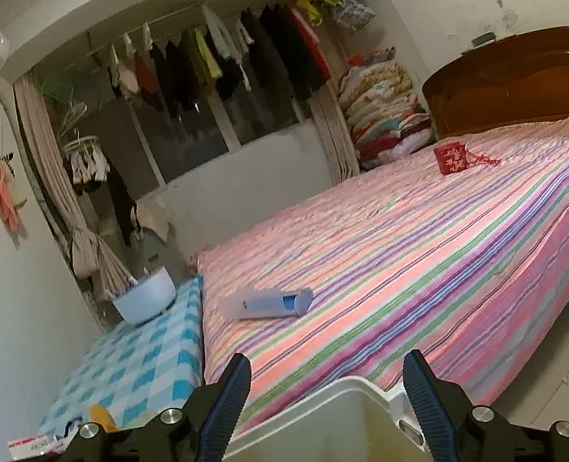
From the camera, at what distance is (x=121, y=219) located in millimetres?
1891

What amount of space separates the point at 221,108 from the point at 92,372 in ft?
8.851

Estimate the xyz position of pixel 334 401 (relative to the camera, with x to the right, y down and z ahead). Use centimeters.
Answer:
(4.2, 15.4, 24.0)

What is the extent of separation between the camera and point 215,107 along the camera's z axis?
9.217 feet

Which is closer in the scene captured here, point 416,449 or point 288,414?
point 416,449

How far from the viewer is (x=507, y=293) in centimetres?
42.5

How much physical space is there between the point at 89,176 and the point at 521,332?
2.274 metres

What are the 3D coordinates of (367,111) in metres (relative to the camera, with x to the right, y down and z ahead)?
(0.705, -1.105, 2.506)

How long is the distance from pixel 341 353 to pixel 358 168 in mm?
2661

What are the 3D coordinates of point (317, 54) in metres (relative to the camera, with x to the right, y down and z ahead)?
(0.221, -1.544, 2.291)

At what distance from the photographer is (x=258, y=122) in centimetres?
294.5

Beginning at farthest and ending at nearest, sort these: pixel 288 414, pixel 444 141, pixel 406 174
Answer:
pixel 444 141
pixel 406 174
pixel 288 414

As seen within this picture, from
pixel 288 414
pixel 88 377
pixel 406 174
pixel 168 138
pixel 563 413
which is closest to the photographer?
pixel 288 414

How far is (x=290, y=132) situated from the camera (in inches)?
117.99

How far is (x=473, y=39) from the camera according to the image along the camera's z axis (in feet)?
4.992

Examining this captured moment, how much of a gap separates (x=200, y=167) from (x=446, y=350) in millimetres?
2740

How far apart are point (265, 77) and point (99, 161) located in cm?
154.3

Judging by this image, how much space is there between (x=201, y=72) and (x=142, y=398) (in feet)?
7.764

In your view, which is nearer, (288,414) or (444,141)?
(288,414)

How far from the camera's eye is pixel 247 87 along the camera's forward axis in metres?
2.331

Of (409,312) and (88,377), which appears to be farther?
(88,377)

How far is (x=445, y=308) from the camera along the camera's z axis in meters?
0.391

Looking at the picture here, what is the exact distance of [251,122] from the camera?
9.598 feet
